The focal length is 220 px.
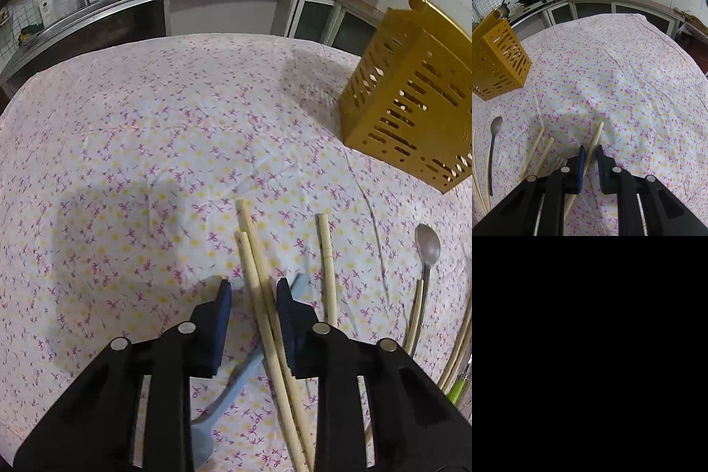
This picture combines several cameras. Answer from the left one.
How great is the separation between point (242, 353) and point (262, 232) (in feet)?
0.250

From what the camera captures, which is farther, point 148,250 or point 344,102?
point 344,102

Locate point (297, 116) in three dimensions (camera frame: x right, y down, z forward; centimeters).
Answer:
(5.3, -10.7, 17.5)

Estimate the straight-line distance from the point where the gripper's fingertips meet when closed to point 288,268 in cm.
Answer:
2.6

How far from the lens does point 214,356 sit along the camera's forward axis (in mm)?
66

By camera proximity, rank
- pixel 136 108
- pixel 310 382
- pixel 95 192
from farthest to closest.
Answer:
1. pixel 136 108
2. pixel 95 192
3. pixel 310 382

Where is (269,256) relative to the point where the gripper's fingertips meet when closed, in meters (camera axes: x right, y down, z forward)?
(0.011, -0.020, 0.006)

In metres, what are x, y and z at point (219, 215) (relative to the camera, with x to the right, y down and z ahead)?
(-0.011, -0.013, 0.142)

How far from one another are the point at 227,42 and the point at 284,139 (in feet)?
0.615

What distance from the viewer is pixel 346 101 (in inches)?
6.82

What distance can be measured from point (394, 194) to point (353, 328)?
4.81 inches

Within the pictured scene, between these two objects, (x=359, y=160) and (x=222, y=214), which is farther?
(x=359, y=160)

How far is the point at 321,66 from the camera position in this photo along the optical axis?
20.9cm

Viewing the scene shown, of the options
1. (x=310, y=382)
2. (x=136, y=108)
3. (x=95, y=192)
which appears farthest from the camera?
(x=136, y=108)

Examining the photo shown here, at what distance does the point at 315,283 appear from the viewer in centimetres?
13.4

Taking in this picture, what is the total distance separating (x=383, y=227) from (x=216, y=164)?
0.138 metres

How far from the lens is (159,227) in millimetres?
137

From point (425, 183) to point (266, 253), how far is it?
7.83 inches

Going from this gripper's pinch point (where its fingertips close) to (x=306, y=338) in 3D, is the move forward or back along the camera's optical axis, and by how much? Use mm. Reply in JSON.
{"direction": "back", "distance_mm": 59}

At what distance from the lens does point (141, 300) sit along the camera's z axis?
123 millimetres

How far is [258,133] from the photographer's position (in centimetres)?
16.3

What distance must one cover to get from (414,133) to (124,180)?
0.234 m

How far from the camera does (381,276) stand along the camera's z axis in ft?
0.455

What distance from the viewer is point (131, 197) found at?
141 mm

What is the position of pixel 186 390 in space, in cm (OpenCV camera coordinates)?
(-1.5, 4.3, 5.1)

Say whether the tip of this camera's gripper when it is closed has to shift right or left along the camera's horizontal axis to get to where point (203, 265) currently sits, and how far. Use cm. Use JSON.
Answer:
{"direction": "left", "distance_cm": 2.8}

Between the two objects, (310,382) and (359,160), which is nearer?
(310,382)
